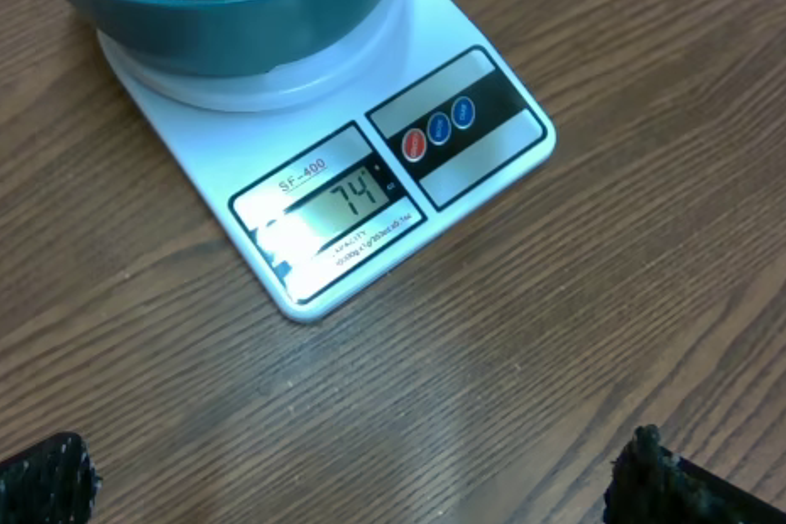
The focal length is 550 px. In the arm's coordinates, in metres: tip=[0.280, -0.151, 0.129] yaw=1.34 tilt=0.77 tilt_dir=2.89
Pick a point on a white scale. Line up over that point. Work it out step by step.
White scale: pixel (343, 151)
Where the gripper would land: (350, 457)
Error right in the picture ≈ -0.005 m
Error up in the picture ≈ 0.128 m
Picture right, in the arm's axes = (cos(yaw), sin(yaw)) = (cos(1.34), sin(1.34)) = (0.229, 0.973)
Picture up, in the arm's axes = (-sin(yaw), cos(yaw)) = (-0.973, 0.229)
Move = error right × picture right + error up × picture up = -0.005 × (0.229, 0.973) + 0.128 × (-0.973, 0.229) = (-0.126, 0.024) m
Target = tip + move = (0.280, -0.151) + (-0.126, 0.024) = (0.154, -0.127) m
Distance to move = √((-0.126)² + 0.024²) = 0.128 m
Lined up before the move (within 0.02 m)? 0.128 ≥ 0.02, so no
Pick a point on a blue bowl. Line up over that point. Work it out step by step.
Blue bowl: pixel (212, 36)
Where the gripper would land: (350, 457)
Error right in the picture ≈ -0.050 m
Error up in the picture ≈ 0.134 m
Picture right, in the arm's axes = (cos(yaw), sin(yaw)) = (cos(1.34), sin(1.34)) = (0.229, 0.973)
Picture up, in the arm's axes = (-sin(yaw), cos(yaw)) = (-0.973, 0.229)
Move = error right × picture right + error up × picture up = -0.050 × (0.229, 0.973) + 0.134 × (-0.973, 0.229) = (-0.142, -0.018) m
Target = tip + move = (0.280, -0.151) + (-0.142, -0.018) = (0.138, -0.169) m
Distance to move = √((-0.142)² + (-0.018)²) = 0.143 m
Lined up before the move (within 0.02 m)? 0.143 ≥ 0.02, so no
